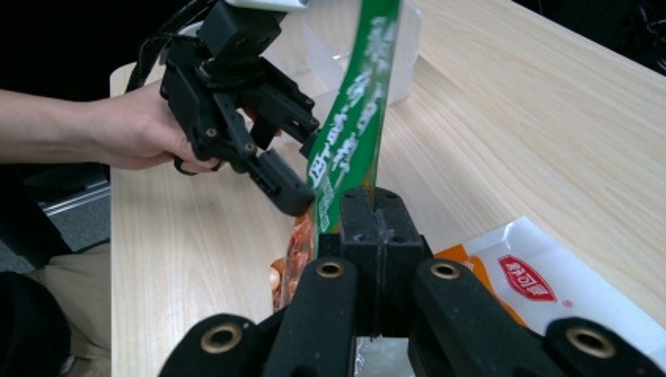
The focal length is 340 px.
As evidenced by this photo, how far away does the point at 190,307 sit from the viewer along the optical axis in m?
0.27

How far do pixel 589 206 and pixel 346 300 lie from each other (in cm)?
31.2

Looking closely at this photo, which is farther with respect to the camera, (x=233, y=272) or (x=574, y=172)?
(x=574, y=172)

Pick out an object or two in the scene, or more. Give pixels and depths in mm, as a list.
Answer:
- white-and-orange packet [536,283]: 231 mm

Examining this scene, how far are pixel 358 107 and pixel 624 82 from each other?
1.307 feet

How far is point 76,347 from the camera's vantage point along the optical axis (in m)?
0.35

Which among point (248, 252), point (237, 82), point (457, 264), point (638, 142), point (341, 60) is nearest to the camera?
point (457, 264)

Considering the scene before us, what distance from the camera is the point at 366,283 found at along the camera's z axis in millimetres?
77

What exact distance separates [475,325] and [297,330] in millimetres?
28

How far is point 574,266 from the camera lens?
227 mm

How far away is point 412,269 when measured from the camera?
0.249 feet

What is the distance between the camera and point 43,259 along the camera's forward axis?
1.788 feet

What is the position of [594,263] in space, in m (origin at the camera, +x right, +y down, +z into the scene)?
(0.198, 0.056, 0.256)

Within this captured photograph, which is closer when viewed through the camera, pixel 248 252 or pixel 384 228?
pixel 384 228

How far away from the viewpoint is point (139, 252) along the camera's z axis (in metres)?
0.31

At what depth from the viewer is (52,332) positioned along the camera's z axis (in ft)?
1.09

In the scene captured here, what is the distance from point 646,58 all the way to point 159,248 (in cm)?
176.6

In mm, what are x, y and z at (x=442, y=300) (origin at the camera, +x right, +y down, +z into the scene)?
(19, 20, 60)
